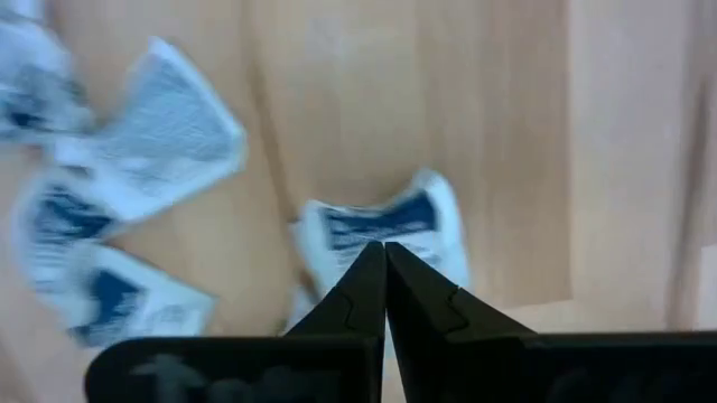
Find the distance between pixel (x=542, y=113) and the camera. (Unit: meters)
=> 0.113 meters from the camera.
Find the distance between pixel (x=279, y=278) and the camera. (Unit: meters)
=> 0.133 meters from the camera.
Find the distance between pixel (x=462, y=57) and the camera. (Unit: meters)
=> 0.109 meters from the camera.
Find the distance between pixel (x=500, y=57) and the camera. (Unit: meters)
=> 0.109 meters from the camera.
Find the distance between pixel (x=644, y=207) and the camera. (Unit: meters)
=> 0.121 meters from the camera.
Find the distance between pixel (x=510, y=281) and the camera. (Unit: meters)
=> 0.131 meters from the camera.
